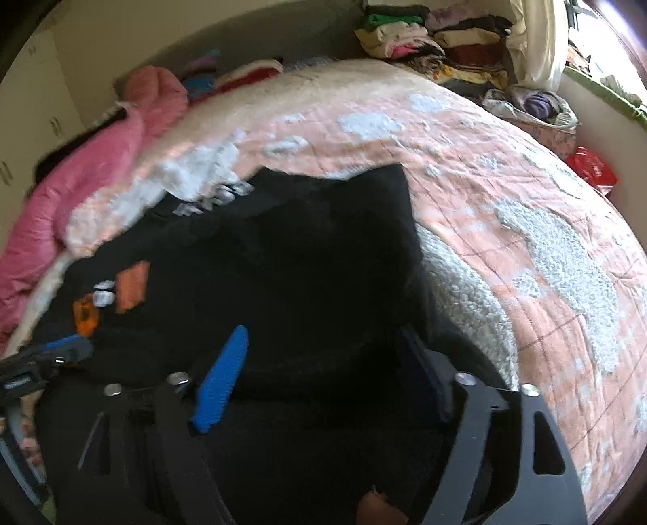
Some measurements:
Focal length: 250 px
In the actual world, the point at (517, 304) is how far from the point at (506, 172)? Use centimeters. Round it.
18 centimeters
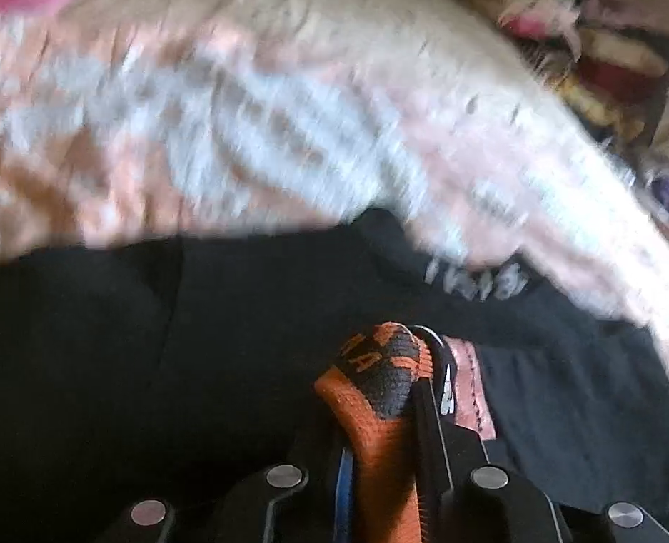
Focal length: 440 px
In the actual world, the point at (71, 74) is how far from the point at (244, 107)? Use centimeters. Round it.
17 centimeters
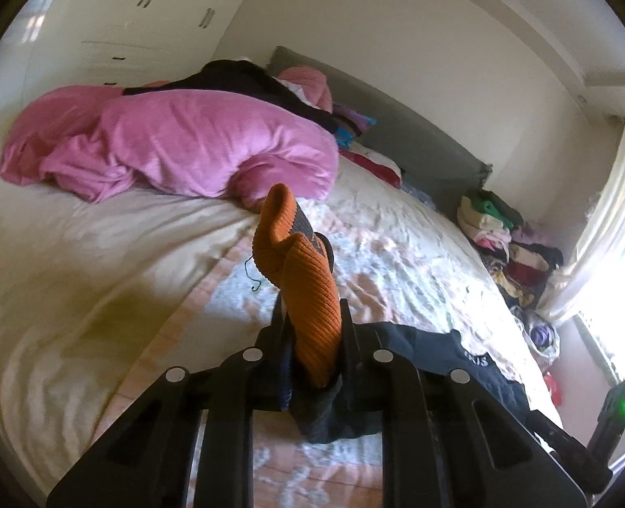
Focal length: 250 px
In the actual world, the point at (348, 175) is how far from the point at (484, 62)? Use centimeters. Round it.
201 centimeters
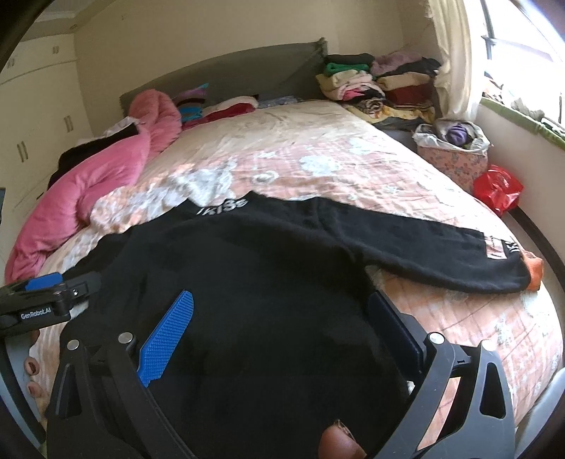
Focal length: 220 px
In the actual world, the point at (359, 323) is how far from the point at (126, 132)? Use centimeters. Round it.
110 centimeters
